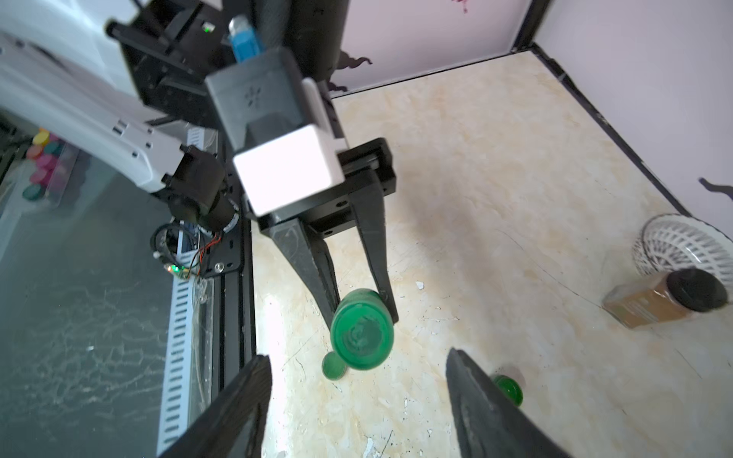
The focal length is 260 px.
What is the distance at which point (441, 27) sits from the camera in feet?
2.00

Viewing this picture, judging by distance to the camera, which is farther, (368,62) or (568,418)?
(368,62)

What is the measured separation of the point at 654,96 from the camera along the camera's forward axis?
45.5 cm

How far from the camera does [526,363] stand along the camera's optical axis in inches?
13.52

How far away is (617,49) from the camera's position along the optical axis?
49.0 centimetres

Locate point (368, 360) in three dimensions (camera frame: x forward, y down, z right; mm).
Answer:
(130, 66, 6)

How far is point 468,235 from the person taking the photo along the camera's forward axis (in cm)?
43.1

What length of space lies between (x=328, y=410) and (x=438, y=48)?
0.75 meters

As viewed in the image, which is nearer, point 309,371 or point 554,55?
point 309,371

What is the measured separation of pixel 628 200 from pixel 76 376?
90.7 cm

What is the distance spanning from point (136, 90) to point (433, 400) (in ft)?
1.45

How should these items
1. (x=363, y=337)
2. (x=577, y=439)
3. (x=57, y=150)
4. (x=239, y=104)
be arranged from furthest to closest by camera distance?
1. (x=57, y=150)
2. (x=577, y=439)
3. (x=363, y=337)
4. (x=239, y=104)

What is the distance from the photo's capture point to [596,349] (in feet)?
1.13

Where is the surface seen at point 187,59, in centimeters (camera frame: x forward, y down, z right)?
(19.0, -11.1, -12.6)

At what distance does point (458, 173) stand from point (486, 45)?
0.41 m

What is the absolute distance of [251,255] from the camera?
44.8cm

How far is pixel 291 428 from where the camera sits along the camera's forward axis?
0.33m

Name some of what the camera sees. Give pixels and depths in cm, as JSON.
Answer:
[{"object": "lid", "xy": [362, 337], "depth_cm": 13.1}]
